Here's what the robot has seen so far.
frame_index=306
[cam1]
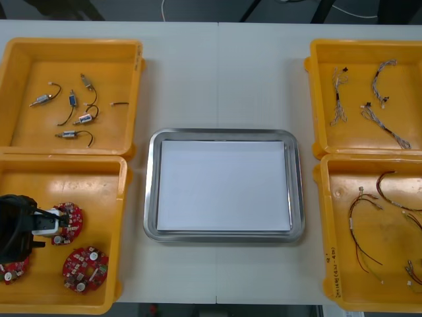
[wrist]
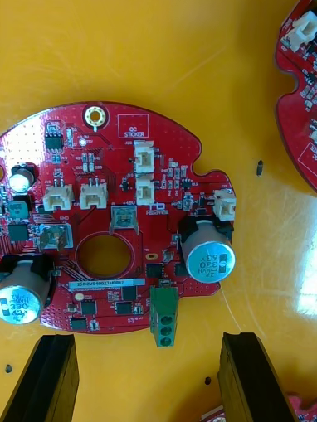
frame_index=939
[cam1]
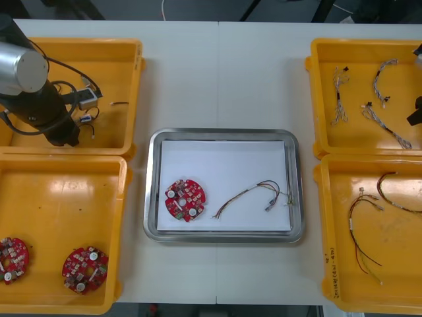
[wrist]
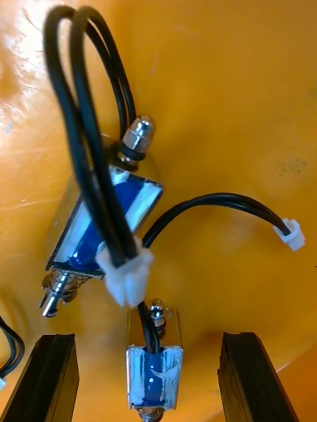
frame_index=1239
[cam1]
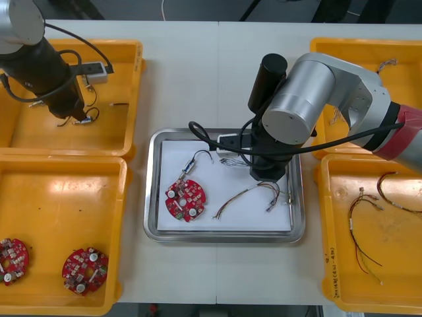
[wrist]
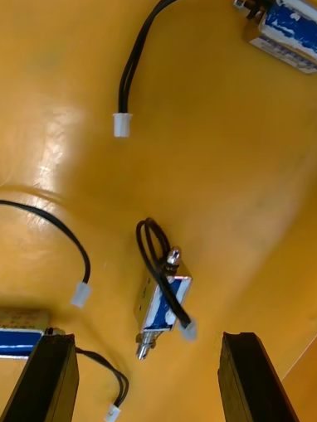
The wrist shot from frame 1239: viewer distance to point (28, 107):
4.5 inches.
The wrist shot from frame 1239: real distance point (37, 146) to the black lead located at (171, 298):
2.9 inches.
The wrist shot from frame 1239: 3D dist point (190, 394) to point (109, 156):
5.4 inches.
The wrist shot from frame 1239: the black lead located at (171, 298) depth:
4.2 inches.
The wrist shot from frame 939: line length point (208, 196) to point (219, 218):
0.3 inches.
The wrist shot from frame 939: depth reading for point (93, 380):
4.6 inches.
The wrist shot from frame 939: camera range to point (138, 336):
3.7 inches.
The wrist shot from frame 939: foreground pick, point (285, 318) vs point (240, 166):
Point (240, 166).
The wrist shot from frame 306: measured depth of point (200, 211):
4.4 inches.
